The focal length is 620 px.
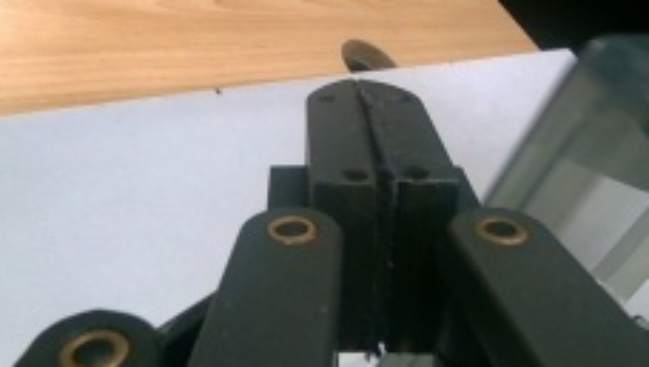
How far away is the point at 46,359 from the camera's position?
0.057 meters

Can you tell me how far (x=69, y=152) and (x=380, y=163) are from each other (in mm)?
159

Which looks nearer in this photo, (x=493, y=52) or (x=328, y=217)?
(x=328, y=217)

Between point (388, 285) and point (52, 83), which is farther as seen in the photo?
point (52, 83)

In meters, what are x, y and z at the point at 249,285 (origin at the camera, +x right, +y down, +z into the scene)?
(-0.008, 0.011, 0.065)

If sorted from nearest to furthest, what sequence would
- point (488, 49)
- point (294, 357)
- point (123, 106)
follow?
point (294, 357) → point (123, 106) → point (488, 49)

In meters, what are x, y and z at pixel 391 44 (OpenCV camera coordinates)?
(0.047, -0.099, 0.430)

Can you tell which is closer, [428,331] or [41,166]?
[428,331]

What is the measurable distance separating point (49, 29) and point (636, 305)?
34.5 cm

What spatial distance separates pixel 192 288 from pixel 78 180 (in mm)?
54

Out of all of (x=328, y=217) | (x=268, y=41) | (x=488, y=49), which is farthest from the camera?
(x=488, y=49)

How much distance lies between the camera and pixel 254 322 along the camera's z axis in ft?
0.196

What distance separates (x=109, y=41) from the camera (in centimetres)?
28.4

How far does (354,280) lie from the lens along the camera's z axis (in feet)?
0.279

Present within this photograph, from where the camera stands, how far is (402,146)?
9.4cm

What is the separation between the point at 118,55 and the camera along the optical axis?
28.3 centimetres

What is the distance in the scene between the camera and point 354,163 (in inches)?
3.51

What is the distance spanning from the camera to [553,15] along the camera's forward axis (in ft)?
3.836

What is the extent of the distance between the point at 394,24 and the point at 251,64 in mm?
153

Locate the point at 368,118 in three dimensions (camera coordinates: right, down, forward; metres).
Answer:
(0.008, -0.012, 0.108)

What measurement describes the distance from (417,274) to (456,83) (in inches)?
13.17

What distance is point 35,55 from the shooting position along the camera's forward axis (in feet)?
0.841

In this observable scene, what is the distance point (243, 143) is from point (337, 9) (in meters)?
0.189
